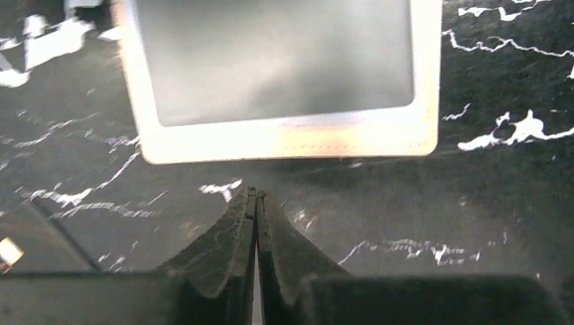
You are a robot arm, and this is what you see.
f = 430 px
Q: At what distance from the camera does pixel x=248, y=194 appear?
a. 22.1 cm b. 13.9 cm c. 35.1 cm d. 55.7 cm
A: b. 13.9 cm
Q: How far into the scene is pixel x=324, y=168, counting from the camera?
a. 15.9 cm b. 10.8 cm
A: a. 15.9 cm
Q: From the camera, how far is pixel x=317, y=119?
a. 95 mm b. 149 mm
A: b. 149 mm
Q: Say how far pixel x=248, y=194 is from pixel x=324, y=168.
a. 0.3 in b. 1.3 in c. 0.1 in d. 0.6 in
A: b. 1.3 in
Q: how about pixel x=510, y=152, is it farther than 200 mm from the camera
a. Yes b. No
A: b. No
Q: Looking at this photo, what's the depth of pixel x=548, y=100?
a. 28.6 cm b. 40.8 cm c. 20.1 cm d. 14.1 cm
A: d. 14.1 cm
